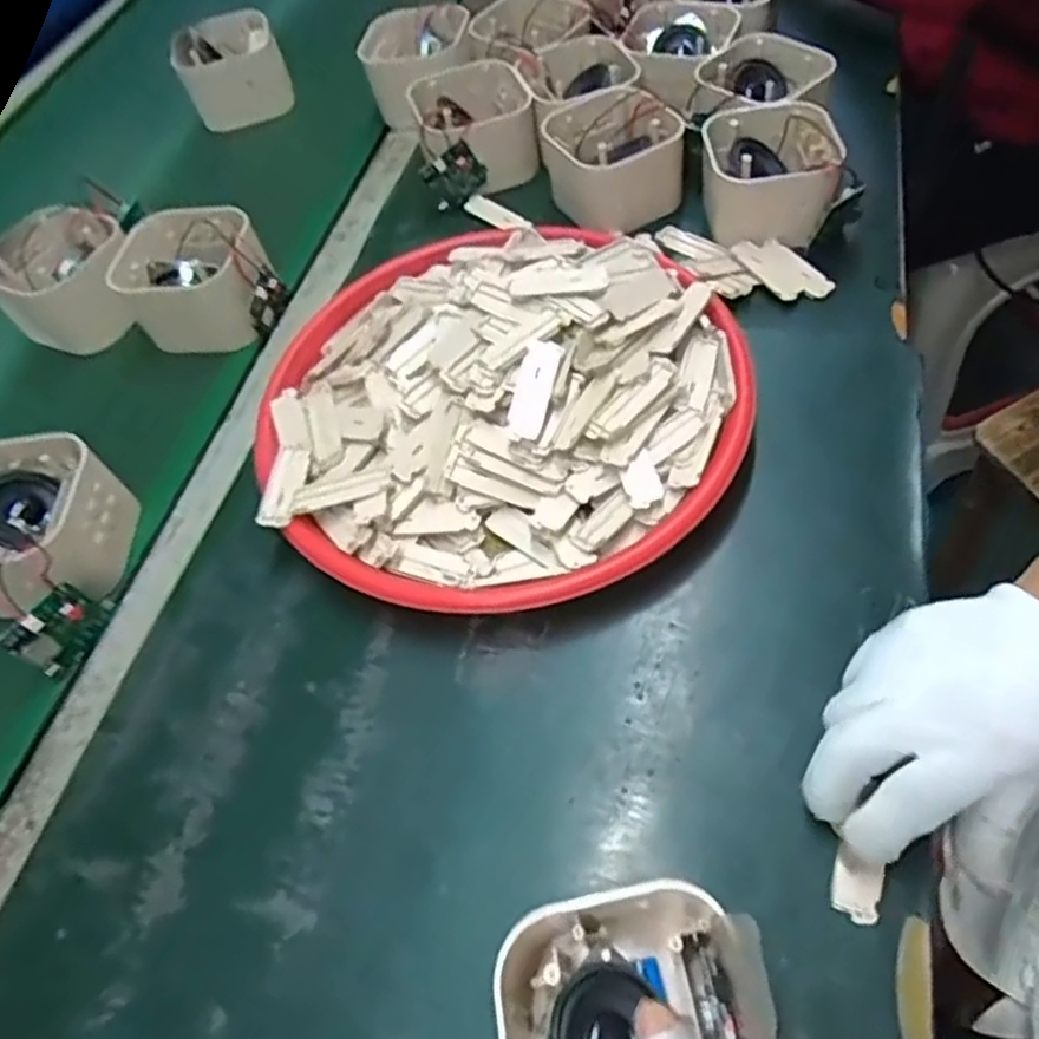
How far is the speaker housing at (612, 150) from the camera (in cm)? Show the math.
Edges: (624, 84), (624, 233)
Actual size ~ 11.3 cm
Apparent size = 233 - 84 = 149 px
Focal length ~ 800 px
Distance from the camera = focal length * actual size / apparent size = 800 * 11.3 / 149 = 60.7 cm
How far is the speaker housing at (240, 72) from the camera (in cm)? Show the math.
Edges: (209, 17), (254, 126)
Actual size ~ 10.8 cm
Apparent size = sqrt((254 - 209)**2 + (126 - 17)**2) = 118 px
Distance from the camera = focal length * actual size / apparent size = 800 * 10.8 / 118 = 73.2 cm
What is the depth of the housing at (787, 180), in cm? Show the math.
Edges: (792, 100), (793, 249)
Actual size ~ 10.6 cm
Apparent size = sqrt((793 - 792)**2 + (249 - 100)**2) = 149 px
Distance from the camera = focal length * actual size / apparent size = 800 * 10.6 / 149 = 56.9 cm
